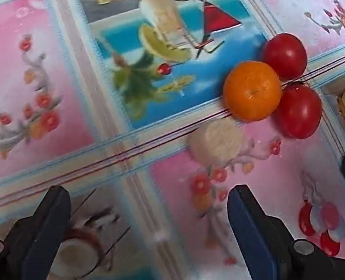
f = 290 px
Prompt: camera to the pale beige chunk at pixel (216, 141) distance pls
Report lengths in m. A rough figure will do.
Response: 0.14 metres.

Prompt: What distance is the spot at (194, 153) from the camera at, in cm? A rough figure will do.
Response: 16 centimetres.

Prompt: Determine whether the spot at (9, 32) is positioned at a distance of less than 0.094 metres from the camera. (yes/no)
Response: No.

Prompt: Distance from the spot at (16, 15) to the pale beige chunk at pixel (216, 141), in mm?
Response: 162 millimetres.

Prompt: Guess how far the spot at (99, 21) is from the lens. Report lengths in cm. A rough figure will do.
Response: 18 centimetres.

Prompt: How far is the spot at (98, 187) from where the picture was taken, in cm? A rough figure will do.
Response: 15 centimetres.

